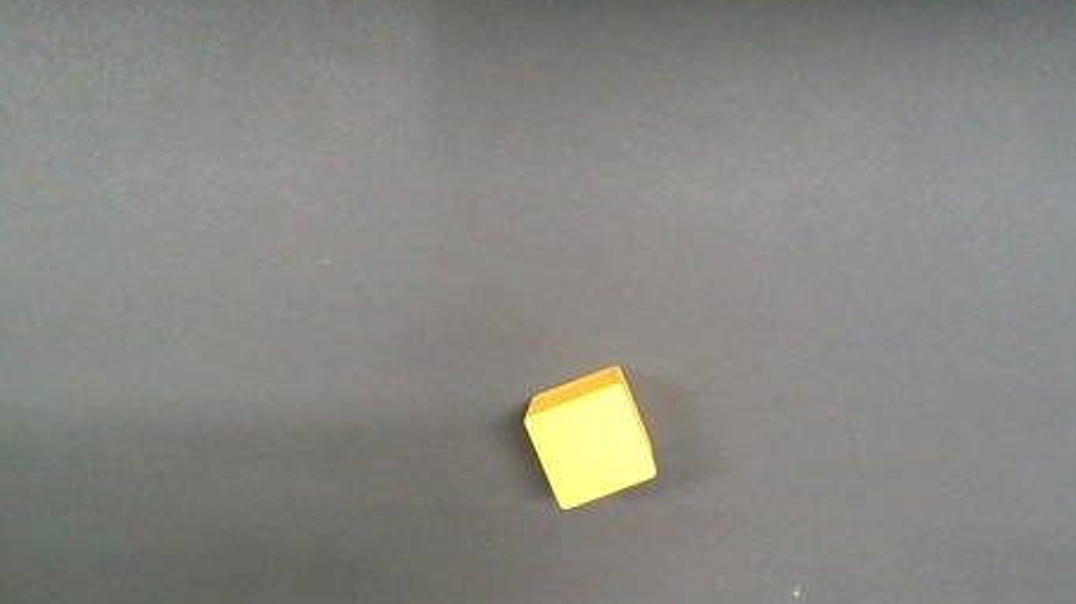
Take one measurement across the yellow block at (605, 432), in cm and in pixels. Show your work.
Actual size: about 5.4 cm
Opposite edges: (537, 458), (643, 418)
Apparent size = sqrt((643 - 537)^2 + (458 - 418)^2) = 113 px
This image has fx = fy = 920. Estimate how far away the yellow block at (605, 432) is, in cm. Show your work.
Distance from the camera = focal length * actual size / apparent size = 920 * 5.4 / 113 = 44.0 cm
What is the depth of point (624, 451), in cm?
43.9
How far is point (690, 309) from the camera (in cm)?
47.6
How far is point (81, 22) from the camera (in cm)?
45.4
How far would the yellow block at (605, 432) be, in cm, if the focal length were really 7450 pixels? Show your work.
Distance from the camera = focal length * actual size / apparent size = 7450 * 5.4 / 113 = 356.0 cm
